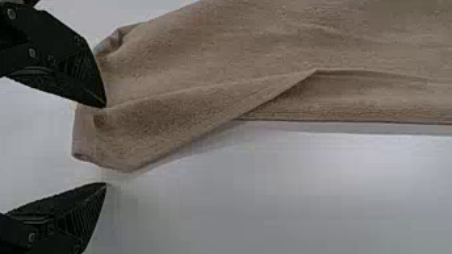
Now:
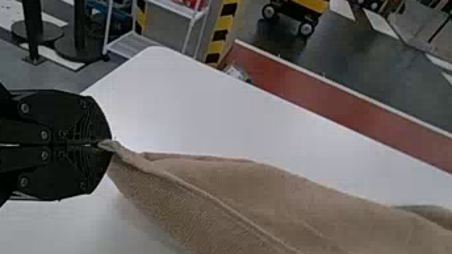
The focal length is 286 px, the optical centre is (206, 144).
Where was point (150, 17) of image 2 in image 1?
out of view
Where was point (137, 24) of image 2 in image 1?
out of view
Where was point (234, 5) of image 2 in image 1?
out of view
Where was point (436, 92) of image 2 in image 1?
out of view
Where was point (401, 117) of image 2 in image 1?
out of view
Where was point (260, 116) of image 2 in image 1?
out of view
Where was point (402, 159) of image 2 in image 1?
out of view
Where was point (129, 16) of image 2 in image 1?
out of view
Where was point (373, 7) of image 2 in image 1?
out of view
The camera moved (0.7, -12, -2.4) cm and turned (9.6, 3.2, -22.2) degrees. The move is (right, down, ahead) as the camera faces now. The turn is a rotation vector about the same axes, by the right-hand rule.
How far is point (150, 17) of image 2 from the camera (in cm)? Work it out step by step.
Same point in image 1: out of view, so can't triangulate
Depth by eye ≈ 213.7 cm
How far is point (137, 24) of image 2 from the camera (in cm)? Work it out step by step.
Same point in image 1: out of view, so can't triangulate
Depth by eye ≈ 220.5 cm
